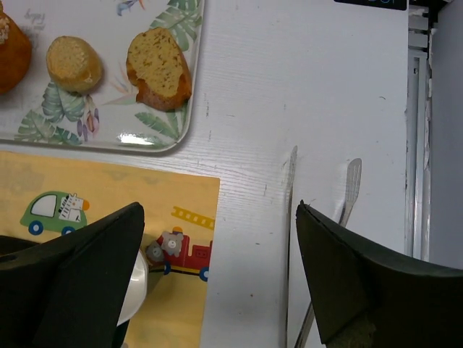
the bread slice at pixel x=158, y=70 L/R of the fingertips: Left
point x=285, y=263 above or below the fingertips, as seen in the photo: Below
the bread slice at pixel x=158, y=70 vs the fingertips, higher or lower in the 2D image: Higher
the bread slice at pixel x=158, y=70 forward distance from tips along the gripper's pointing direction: 24.9 cm
